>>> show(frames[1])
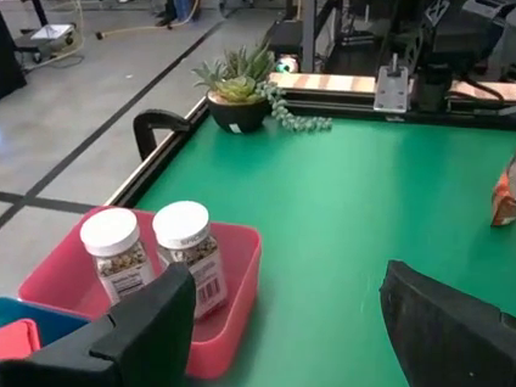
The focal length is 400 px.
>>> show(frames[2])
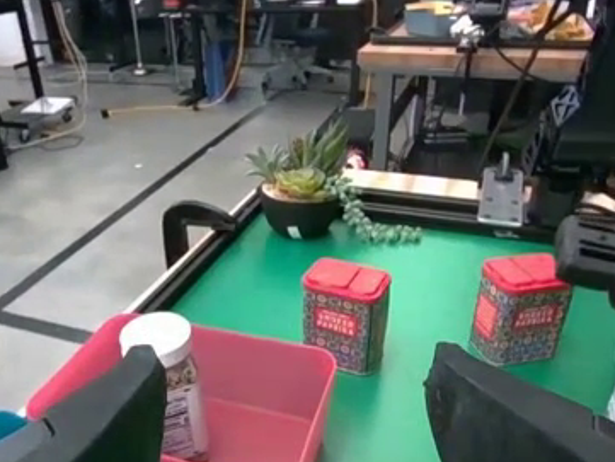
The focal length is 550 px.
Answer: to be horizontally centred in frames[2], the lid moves right.
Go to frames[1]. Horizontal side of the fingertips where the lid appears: left
